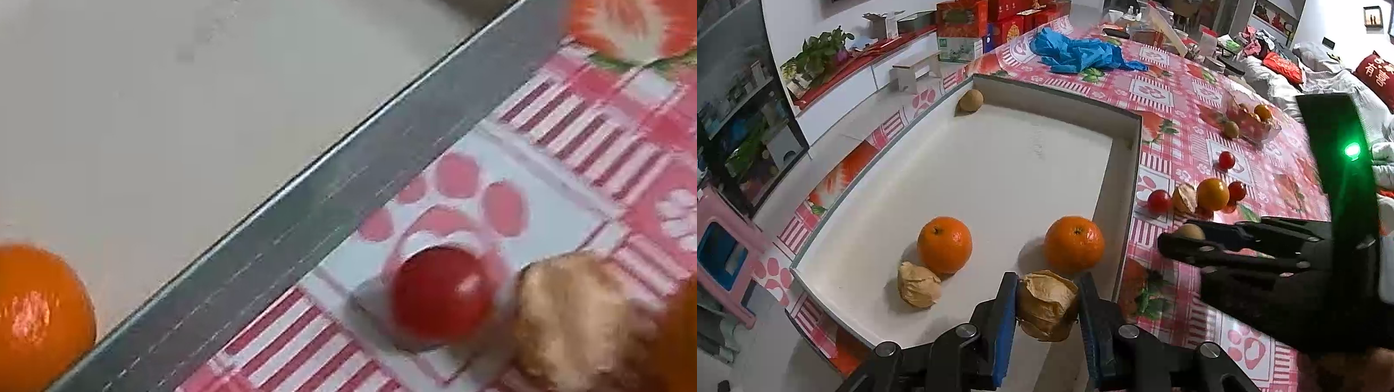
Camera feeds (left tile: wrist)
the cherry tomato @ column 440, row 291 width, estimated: 2.2 cm
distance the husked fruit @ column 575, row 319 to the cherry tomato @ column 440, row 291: 2.9 cm
